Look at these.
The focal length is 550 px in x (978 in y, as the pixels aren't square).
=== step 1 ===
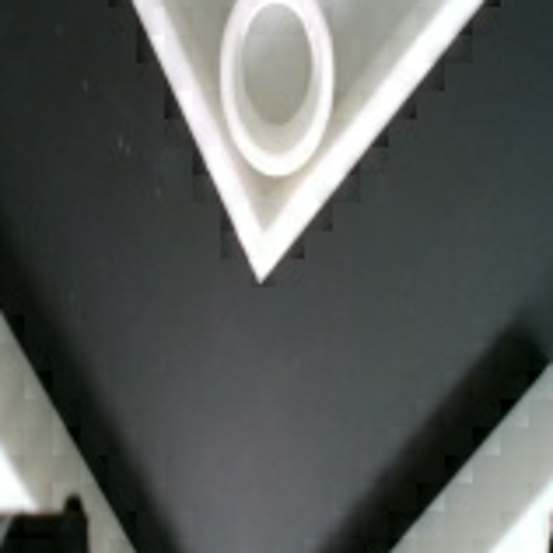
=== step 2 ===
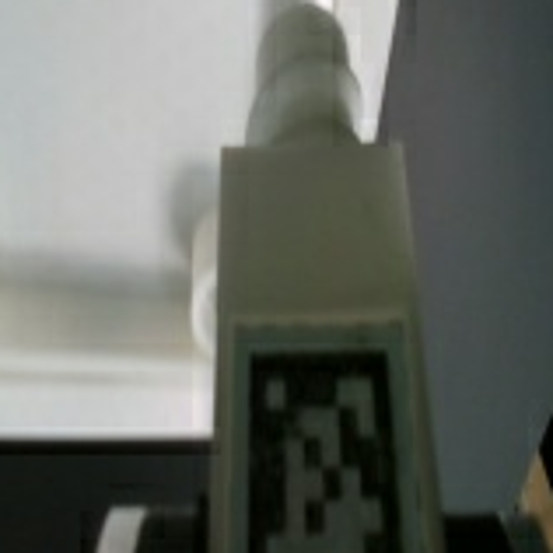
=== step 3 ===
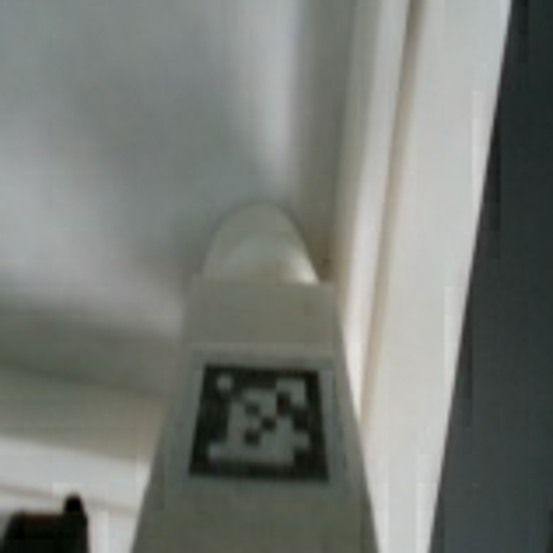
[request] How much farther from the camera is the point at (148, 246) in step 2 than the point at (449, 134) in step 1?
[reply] 2.4 in.
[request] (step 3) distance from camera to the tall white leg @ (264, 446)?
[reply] 3.3 in.
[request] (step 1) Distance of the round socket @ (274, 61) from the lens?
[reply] 7.1 in.
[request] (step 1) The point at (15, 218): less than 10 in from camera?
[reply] Yes.
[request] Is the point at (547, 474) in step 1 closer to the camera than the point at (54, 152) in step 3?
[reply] No.
